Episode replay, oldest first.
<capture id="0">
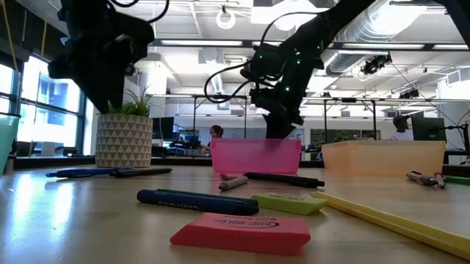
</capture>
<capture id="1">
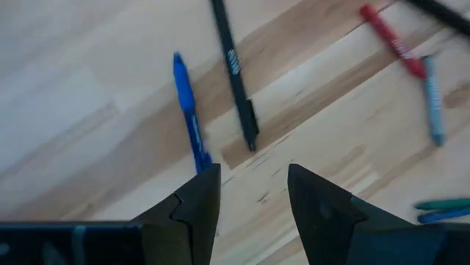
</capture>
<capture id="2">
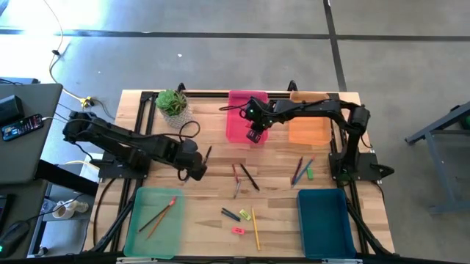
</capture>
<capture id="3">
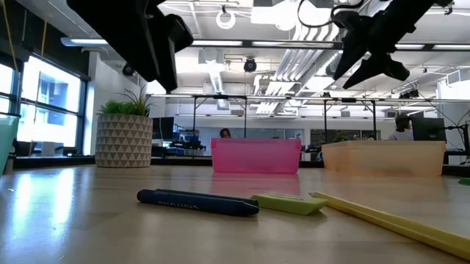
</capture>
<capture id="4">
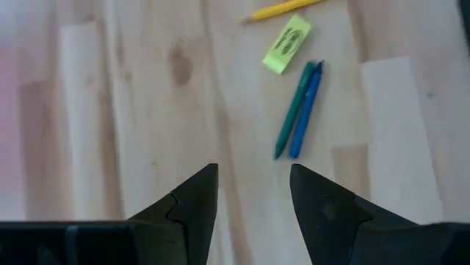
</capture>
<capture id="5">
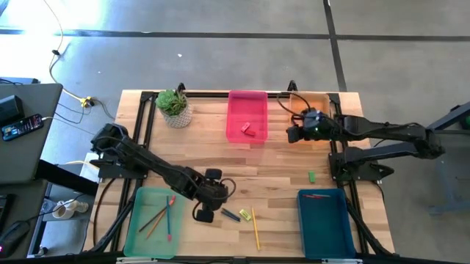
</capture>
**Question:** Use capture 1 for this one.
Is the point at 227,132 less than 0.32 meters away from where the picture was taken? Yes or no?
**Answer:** yes

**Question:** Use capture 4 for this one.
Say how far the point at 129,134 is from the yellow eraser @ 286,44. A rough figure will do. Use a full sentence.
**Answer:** Measured point to point, the point at 129,134 and the yellow eraser @ 286,44 are 0.16 meters apart.

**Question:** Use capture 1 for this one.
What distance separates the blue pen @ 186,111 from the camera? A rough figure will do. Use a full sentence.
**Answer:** In camera coordinates, the blue pen @ 186,111 has a depth of 0.19 meters.

